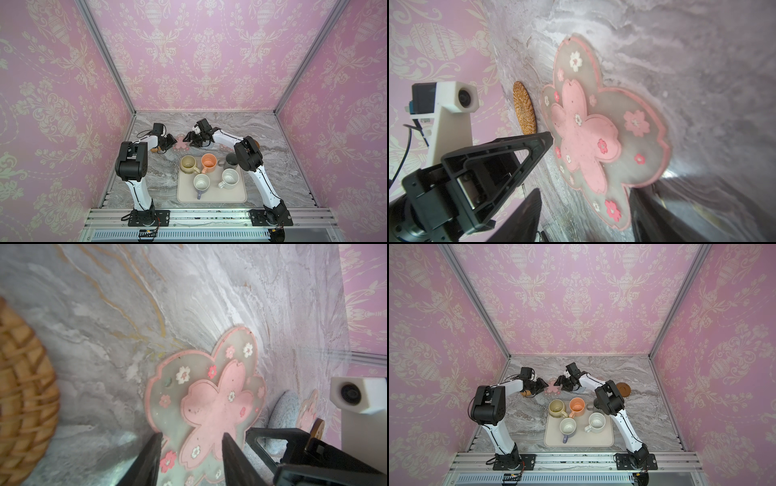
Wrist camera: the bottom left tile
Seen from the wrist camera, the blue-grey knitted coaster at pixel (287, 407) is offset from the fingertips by 16 centimeters to the right.
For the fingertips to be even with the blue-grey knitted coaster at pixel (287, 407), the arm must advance 10 centimeters.
